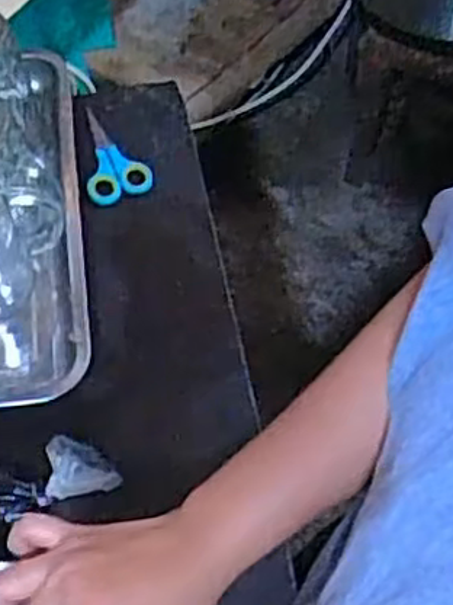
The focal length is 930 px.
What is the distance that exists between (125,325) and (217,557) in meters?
0.331

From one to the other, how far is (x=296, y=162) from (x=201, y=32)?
303mm

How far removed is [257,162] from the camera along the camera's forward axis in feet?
5.836

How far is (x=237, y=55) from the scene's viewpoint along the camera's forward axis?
1.664 meters

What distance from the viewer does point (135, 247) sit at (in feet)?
2.775

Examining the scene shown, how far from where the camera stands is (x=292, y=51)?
1742 millimetres

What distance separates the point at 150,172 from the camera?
2.866 feet

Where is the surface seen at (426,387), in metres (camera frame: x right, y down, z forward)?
(0.075, 0.032, 0.359)

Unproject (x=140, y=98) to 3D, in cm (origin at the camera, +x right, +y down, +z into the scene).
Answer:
(-8.7, -20.2, 92.0)

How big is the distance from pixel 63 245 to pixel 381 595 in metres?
0.517

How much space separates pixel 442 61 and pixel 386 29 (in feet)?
0.355

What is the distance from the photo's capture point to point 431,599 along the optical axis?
323 millimetres

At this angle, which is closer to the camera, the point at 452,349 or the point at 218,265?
the point at 452,349

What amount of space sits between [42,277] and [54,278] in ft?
0.034

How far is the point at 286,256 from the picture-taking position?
5.593ft

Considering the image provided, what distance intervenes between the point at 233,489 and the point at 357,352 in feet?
0.339

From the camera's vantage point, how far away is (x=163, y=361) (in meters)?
0.786

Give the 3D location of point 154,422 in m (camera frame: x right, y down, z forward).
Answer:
(-0.058, 0.097, 0.746)

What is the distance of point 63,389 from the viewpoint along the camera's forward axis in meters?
0.723
